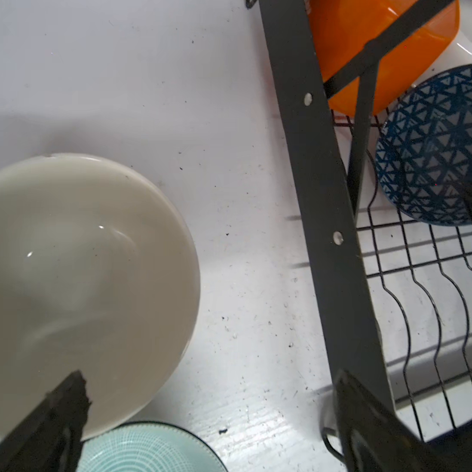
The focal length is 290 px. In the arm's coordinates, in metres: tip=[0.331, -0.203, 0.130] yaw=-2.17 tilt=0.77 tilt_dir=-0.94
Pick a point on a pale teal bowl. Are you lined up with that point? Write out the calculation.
Pale teal bowl: pixel (150, 456)
Going straight down, the gripper lands at: (177, 360)
Gap right in the picture ≈ -0.002 m
Gap up in the picture ≈ -0.062 m
Picture right, in the arm's axes = (cos(yaw), sin(yaw)) = (cos(-2.17), sin(-2.17)) = (-0.564, -0.826)
Picture up, in the arm's axes = (-sin(yaw), cos(yaw)) = (0.826, -0.564)
Move = gap right × picture right + gap up × picture up = -0.002 × (-0.564, -0.826) + (-0.062) × (0.826, -0.564) = (-0.050, 0.037) m
Goal = tip + move = (0.331, -0.203) + (-0.050, 0.037) = (0.281, -0.166) m
Length of the move = √((-0.050)² + 0.037²) = 0.062 m
Lined up (within 0.02 m)? 0.062 ≥ 0.02, so no
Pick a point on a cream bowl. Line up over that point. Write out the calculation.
Cream bowl: pixel (56, 280)
Going straight down, the gripper lands at: (177, 360)
Gap right in the picture ≈ -0.063 m
Gap up in the picture ≈ 0.037 m
Picture right, in the arm's axes = (cos(yaw), sin(yaw)) = (cos(-2.17), sin(-2.17)) = (-0.564, -0.826)
Picture up, in the arm's axes = (-sin(yaw), cos(yaw)) = (0.826, -0.564)
Move = gap right × picture right + gap up × picture up = -0.063 × (-0.564, -0.826) + 0.037 × (0.826, -0.564) = (0.066, 0.031) m
Goal = tip + move = (0.331, -0.203) + (0.066, 0.031) = (0.397, -0.172) m
Length of the move = √(0.066² + 0.031²) = 0.073 m
Lined up already (within 0.02 m)? 0.073 ≥ 0.02, so no
